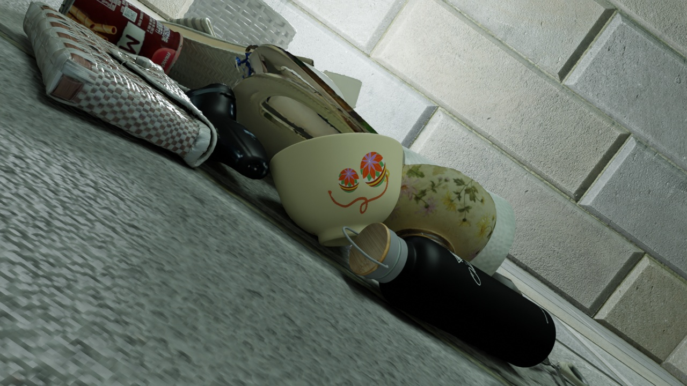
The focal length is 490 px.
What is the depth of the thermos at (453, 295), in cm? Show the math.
Edges: (353, 242), (554, 344)
True span parallel to the image plane: about 18.9 cm
Span in the image = sqrt((554 - 353)^2 + (344 - 242)^2) = 225 px
Depth = focal length * true span / span in the image = 490 * 18.9 / 225 = 41.2 cm
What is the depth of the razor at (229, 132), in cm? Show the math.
Edges: (202, 87), (253, 179)
True span parallel to the image plane: about 9.4 cm
Span in the image = sqrt((253 - 202)^2 + (179 - 87)^2) = 105 px
Depth = focal length * true span / span in the image = 490 * 9.4 / 105 = 43.9 cm
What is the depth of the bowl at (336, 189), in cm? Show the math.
Edges: (270, 169), (403, 169)
True span parallel to the image plane: about 11.5 cm
Span in the image = 403 - 270 = 133 px
Depth = focal length * true span / span in the image = 490 * 11.5 / 133 = 42.4 cm
